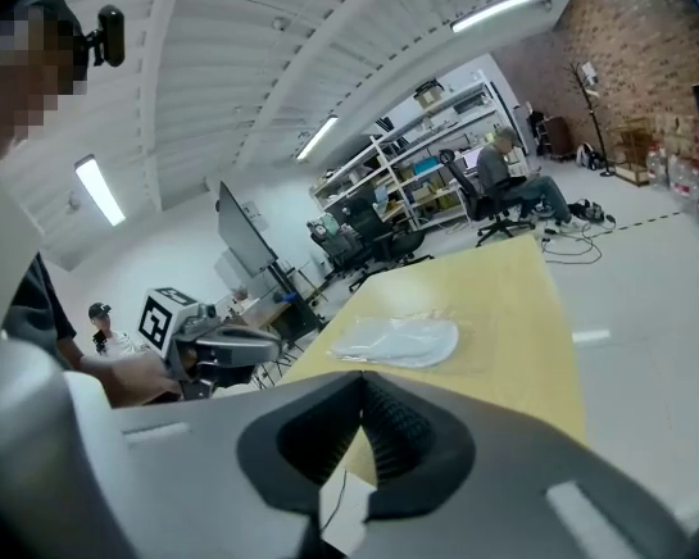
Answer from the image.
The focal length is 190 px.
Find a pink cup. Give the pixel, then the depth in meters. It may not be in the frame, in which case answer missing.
missing
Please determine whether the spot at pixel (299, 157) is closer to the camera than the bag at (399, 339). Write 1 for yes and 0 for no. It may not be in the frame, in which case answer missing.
0
